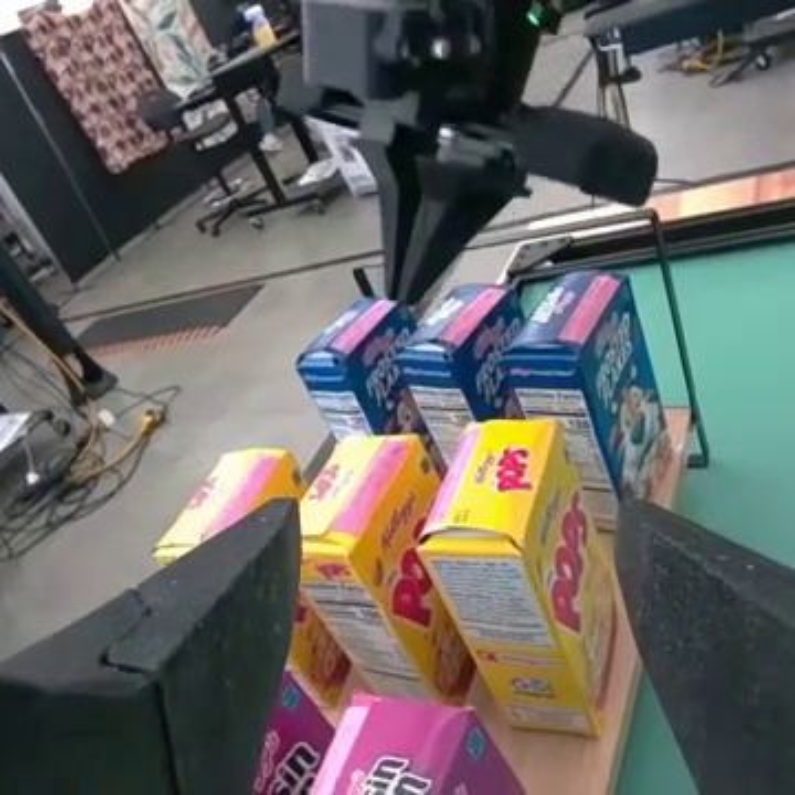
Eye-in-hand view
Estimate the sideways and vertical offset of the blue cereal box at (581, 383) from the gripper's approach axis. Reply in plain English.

Aligning the claw with the blue cereal box at (581, 383) in the gripper's own frame takes 7.5 centimetres to the right and 4.8 centimetres down.

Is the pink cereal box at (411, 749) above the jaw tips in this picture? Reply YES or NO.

NO.

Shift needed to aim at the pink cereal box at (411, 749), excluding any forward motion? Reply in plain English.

Translate 0.6 centimetres to the left and 10.0 centimetres down.

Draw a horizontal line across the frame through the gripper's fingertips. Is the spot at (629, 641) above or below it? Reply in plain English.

In the frame, the spot at (629, 641) is below the gripper's fingertips.

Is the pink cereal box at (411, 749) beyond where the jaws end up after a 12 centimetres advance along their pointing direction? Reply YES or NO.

NO

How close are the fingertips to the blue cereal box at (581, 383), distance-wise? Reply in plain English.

approx 23.5 centimetres

